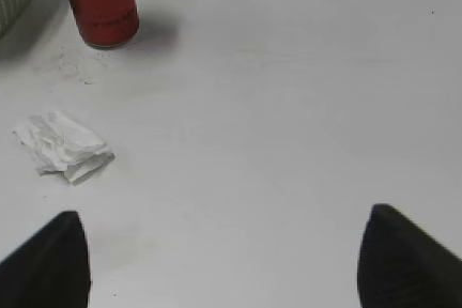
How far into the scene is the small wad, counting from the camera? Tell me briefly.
37.9 cm from the camera.
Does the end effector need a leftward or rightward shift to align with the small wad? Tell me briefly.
My answer: left.
